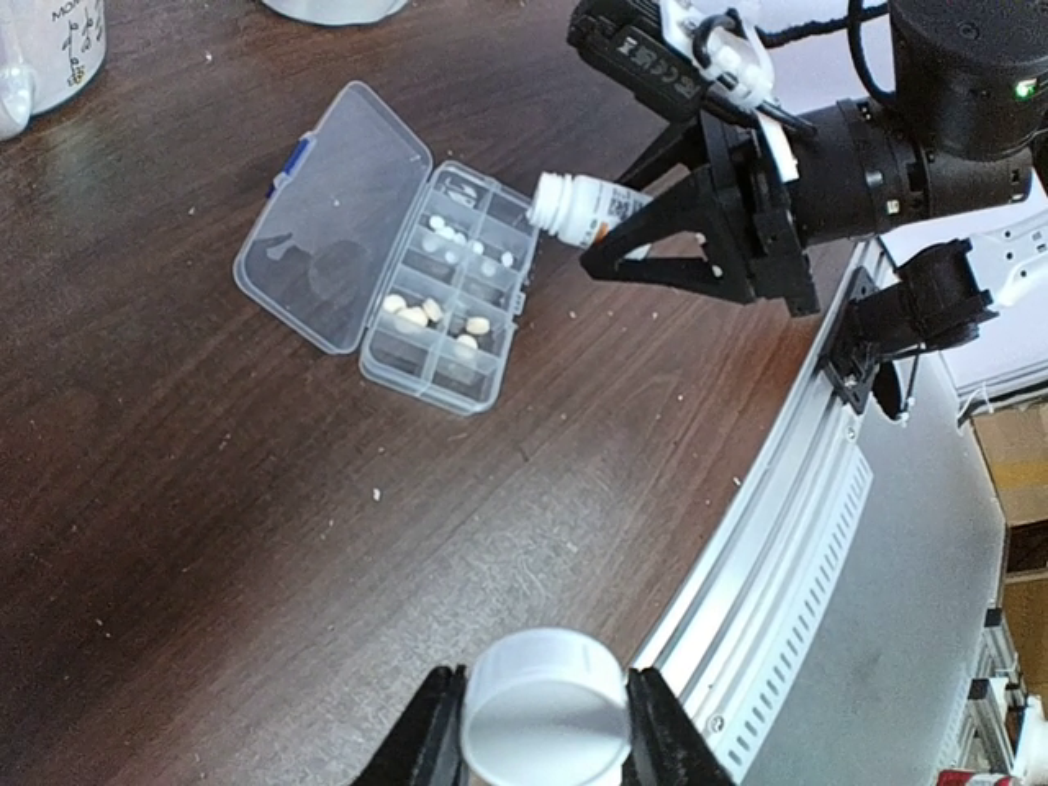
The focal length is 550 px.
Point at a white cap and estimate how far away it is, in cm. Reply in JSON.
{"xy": [547, 704], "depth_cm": 7.7}
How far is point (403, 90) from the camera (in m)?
0.294
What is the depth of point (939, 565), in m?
0.482
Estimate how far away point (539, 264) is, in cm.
30.9
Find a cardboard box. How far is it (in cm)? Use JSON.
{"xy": [1012, 438], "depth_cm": 59.4}
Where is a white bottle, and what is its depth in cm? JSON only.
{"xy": [580, 208], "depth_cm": 23.2}
